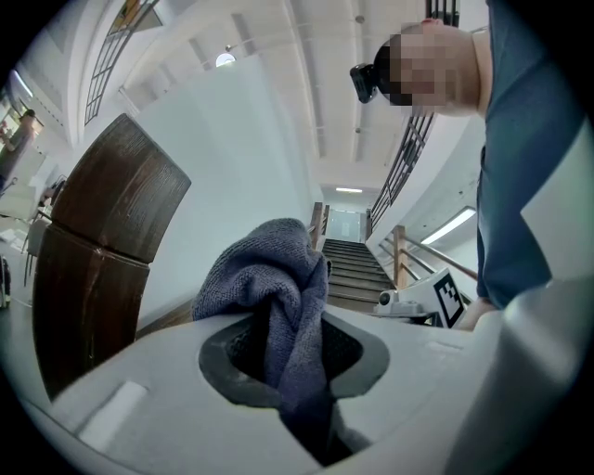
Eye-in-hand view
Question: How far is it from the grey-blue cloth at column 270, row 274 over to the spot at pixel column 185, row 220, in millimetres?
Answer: 392 mm

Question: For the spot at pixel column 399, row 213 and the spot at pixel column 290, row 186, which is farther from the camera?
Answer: The spot at pixel column 399, row 213

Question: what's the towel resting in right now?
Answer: The gripper's black-lined jaws.

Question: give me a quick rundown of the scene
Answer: A fisheye view inside a bright, white-walled building with a wooden staircase and black railings. A gripper in the foreground is holding a bunched towel, with dark wooden furniture to the left. On the right, a person wearing something strapped to their head leans in, their face pixelated.

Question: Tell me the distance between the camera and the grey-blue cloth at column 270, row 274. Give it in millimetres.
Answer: 85 mm

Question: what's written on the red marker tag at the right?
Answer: The tag is black and white, with a blocky pattern.

